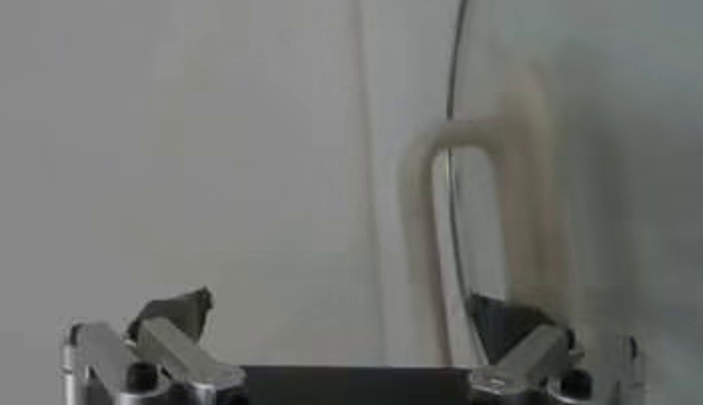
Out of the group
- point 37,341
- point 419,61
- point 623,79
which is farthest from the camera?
point 37,341

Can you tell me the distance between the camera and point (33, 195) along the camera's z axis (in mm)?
523

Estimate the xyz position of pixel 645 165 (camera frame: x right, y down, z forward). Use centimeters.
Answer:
(9.1, -1.2, 20.8)

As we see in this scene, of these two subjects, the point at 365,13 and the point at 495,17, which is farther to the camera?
the point at 365,13

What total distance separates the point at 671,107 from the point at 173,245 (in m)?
0.436

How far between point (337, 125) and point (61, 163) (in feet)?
0.753

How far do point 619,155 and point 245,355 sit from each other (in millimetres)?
425

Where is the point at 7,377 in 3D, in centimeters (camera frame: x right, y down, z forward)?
(-28.6, 14.4, 54.2)

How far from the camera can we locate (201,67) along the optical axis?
530 mm

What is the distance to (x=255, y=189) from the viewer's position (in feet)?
1.819

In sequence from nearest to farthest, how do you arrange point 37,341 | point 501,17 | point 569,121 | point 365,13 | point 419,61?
point 569,121 → point 501,17 → point 419,61 → point 365,13 → point 37,341

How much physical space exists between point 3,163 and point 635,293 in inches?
18.80

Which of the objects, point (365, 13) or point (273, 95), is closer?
point (365, 13)

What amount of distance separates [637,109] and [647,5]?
32mm

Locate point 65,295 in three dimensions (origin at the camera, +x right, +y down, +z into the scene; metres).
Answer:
(-0.237, 0.077, 0.540)

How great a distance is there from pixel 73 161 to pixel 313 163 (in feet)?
0.648

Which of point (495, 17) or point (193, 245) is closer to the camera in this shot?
point (495, 17)

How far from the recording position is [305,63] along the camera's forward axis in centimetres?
54.4

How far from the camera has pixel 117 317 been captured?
0.552m

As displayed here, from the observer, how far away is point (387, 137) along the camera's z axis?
19.42 inches

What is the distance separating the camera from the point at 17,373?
0.543m

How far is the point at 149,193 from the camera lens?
1.770 feet

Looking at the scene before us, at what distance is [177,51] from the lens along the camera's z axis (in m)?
0.525
